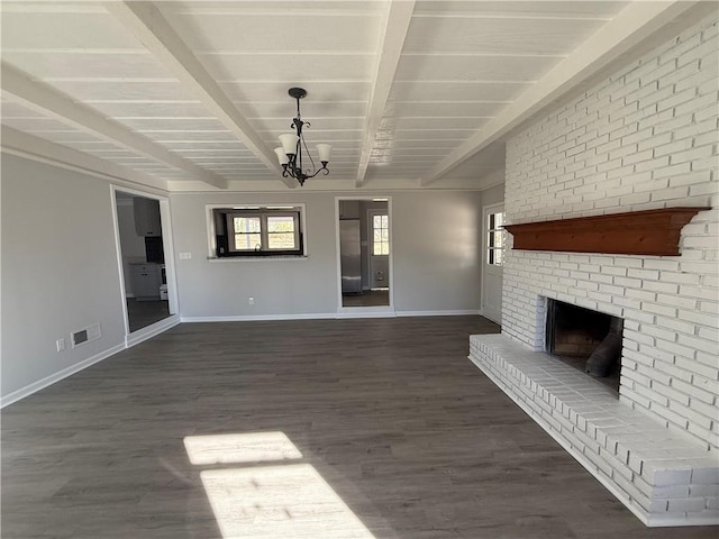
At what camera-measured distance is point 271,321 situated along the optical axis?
5.46 metres

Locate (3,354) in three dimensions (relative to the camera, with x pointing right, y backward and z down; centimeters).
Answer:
(-311, -271, 74)

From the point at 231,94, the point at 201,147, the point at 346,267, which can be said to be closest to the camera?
the point at 231,94

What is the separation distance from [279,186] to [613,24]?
463 centimetres

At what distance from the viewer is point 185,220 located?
17.6 ft

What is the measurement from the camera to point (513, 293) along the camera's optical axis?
3.31m

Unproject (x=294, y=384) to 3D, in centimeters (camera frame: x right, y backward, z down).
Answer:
(-63, -303, 113)

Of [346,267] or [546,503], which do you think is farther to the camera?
[346,267]

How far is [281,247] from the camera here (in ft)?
22.0

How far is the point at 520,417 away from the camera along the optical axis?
2.38 metres

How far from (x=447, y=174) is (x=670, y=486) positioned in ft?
14.3

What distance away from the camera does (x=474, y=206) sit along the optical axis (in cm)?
553

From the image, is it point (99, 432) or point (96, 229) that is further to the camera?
point (96, 229)

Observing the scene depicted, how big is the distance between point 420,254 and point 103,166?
15.5 feet

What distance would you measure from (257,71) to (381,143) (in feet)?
5.56

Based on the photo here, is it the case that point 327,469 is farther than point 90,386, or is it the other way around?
point 90,386

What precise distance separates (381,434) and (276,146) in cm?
299

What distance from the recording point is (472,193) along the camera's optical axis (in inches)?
217

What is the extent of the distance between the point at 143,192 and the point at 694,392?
612cm

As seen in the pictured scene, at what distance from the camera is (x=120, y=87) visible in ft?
6.86

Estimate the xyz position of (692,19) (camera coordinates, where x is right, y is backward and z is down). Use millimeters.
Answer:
(1656, -1538, -1242)

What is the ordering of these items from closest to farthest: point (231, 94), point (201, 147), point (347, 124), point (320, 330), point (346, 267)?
point (231, 94), point (347, 124), point (201, 147), point (320, 330), point (346, 267)

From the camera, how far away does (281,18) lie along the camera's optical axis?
1496mm
